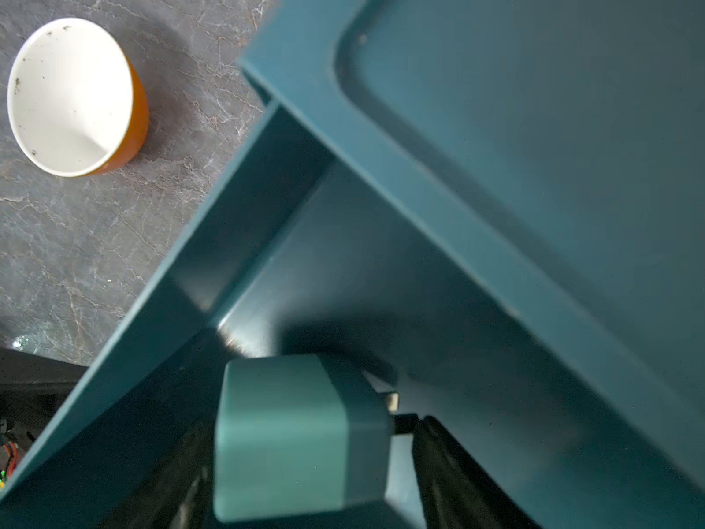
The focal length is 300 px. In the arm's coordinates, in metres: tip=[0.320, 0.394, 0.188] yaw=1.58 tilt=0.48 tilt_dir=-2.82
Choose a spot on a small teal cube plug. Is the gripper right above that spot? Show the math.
Small teal cube plug: pixel (289, 430)
Going straight down, the gripper lands at: (316, 431)
Offset right in the image: about -0.003 m
Offset up in the image: about 0.014 m
Image right, in the arm's axes = (cos(yaw), sin(yaw)) = (cos(1.58), sin(1.58)) = (-0.009, 1.000)
Image up, in the arm's axes = (-sin(yaw), cos(yaw)) = (-1.000, -0.009)
Move = offset right * image right + offset up * image up = -0.003 * (-0.009, 1.000) + 0.014 * (-1.000, -0.009) = (-0.014, -0.003) m
Goal = tip + move = (0.320, 0.394) + (-0.014, -0.003) = (0.306, 0.391) m
Distance to move = sqrt((-0.014)^2 + (-0.003)^2) = 0.014 m
Lined up (within 0.02 m)? 0.014 < 0.02, so yes
